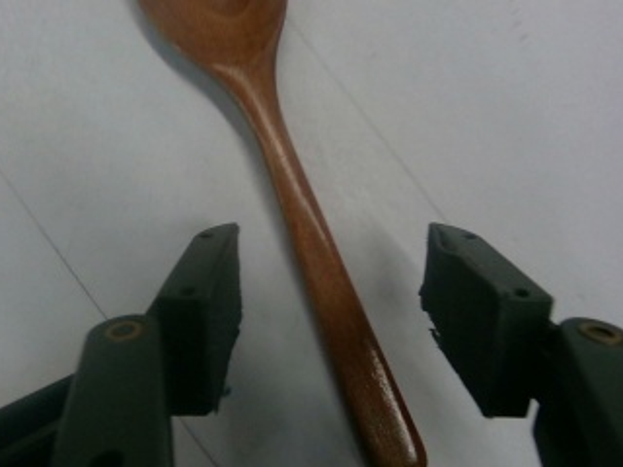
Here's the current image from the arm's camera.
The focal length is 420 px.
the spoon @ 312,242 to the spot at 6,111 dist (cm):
10
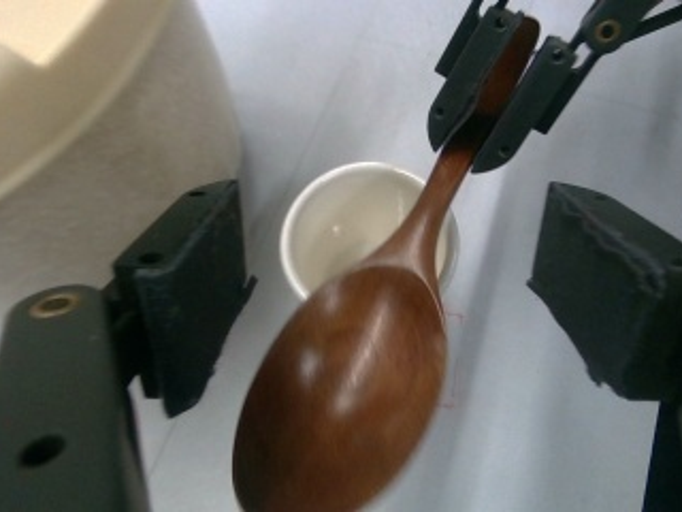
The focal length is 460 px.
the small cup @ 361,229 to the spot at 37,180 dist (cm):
11
